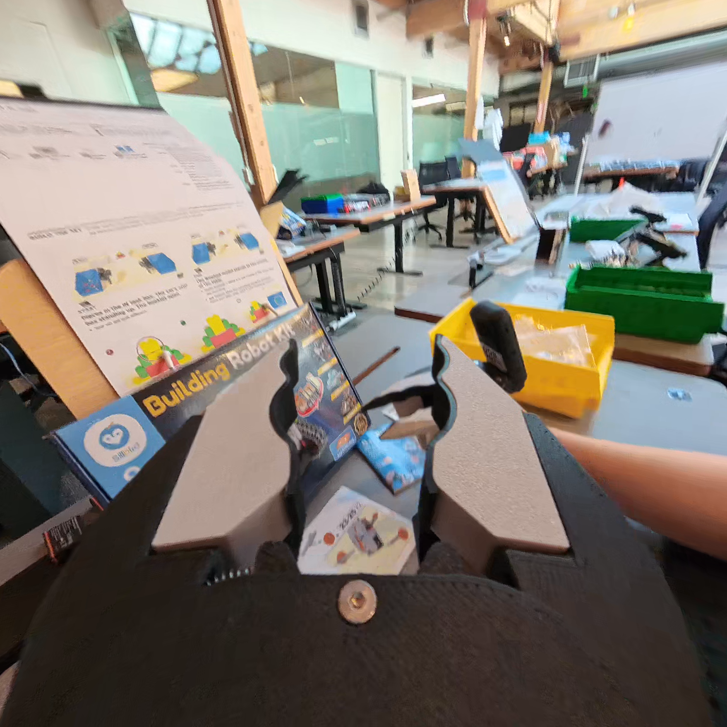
Q: What's nearer the camera in this picture, the tabletop at 640,406 or the bare forearm at 658,501?
A: The bare forearm
Q: between the open instruction booklet at 357,535 and the small blue leaflet at 394,460 which is further from camera
A: The small blue leaflet
Q: Looking at this photo, what's the depth of the large printed sheet at 116,230, in centimeters?
A: Roughly 38.2 cm
Q: The yellow bin at 550,380 — depth, in centimeters?
A: Roughly 53.7 cm
Q: I want the depth gap: how far behind the robot kit box at 211,385 is the spot at 147,137, in centimeters?
A: Roughly 9.0 cm
Q: The spot at 717,327 and the spot at 312,78: which of them is farther from the lens?
A: The spot at 312,78
